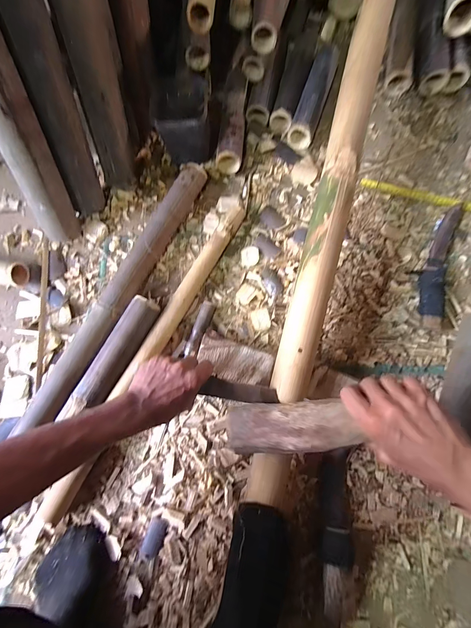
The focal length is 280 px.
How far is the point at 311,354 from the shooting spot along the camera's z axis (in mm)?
456

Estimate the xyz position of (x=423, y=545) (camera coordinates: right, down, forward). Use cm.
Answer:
(31.0, 38.4, 46.9)

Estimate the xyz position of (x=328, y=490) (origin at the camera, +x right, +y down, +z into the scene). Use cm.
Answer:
(16.1, 30.5, 48.9)

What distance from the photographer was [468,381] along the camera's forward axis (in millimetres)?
481

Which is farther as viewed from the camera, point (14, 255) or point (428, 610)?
point (14, 255)

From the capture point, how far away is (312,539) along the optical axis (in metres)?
0.47

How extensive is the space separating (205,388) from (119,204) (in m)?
0.47

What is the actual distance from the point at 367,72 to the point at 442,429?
0.59 meters

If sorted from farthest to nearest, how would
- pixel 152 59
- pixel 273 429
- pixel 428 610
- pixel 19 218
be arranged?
pixel 19 218
pixel 152 59
pixel 428 610
pixel 273 429

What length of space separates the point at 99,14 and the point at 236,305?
0.51 m

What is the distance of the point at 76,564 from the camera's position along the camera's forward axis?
0.45 m

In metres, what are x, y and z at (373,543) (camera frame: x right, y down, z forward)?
(0.229, 0.383, 0.473)

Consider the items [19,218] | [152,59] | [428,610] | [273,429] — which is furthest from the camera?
[19,218]

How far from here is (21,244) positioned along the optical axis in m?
0.63

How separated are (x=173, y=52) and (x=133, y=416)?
2.563 feet

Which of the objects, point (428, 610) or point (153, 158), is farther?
point (153, 158)

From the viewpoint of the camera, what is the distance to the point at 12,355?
1.861ft

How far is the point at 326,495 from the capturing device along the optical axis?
48.8 cm

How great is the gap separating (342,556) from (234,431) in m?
0.28

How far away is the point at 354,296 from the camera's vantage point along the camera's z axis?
57.6 cm

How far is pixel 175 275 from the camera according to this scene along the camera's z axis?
1.965 feet

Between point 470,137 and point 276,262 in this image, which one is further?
point 470,137

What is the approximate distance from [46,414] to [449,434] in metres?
0.57
